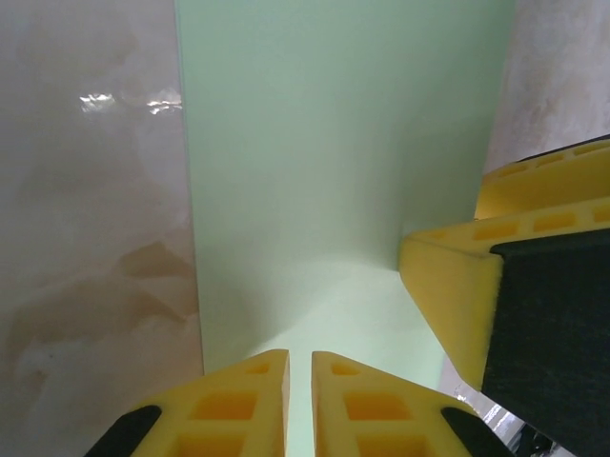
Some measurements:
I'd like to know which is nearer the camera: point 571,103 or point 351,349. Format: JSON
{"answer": "point 351,349"}
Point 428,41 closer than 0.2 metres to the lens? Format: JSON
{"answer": true}
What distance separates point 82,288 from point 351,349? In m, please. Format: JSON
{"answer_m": 0.089}
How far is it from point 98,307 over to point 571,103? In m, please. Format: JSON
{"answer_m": 0.224}
